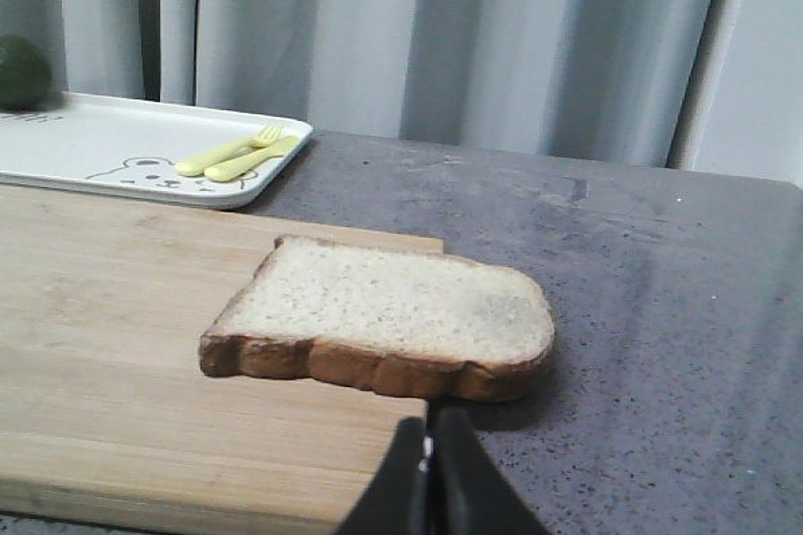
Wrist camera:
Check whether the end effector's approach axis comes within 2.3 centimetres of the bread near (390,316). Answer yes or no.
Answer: No
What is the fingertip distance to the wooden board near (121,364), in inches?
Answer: Around 7.3 inches, I'd say.
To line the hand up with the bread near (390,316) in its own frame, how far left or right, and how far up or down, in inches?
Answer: Go 0.8 inches left and 1.6 inches down.
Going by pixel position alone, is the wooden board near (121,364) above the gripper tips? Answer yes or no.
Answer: Yes.
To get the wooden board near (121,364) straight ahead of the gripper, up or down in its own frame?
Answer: Move down.
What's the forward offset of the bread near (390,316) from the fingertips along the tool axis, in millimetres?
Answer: 159 millimetres or so.
